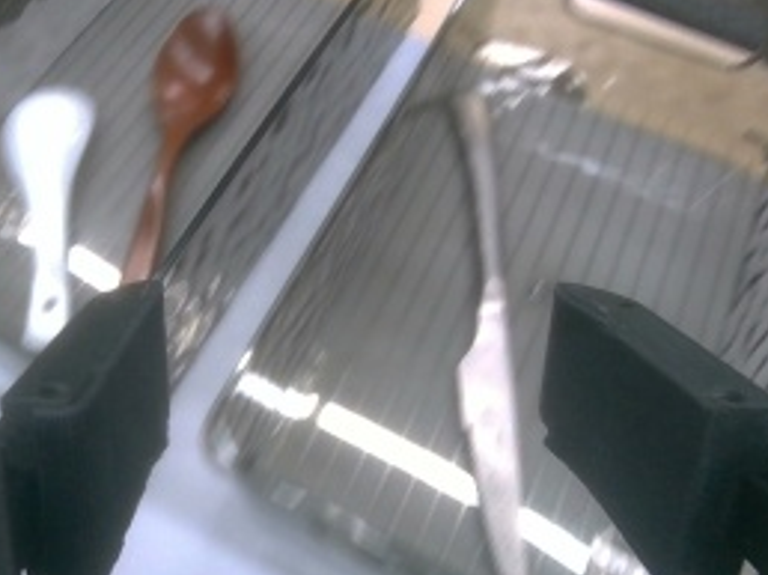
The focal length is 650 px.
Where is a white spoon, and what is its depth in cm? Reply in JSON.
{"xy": [49, 123], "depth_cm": 29.3}
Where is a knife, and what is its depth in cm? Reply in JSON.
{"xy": [489, 391], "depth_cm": 25.5}
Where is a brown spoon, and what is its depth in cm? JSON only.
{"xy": [194, 70], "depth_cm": 30.1}
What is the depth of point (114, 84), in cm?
32.2
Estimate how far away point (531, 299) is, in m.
0.273
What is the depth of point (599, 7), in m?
0.291
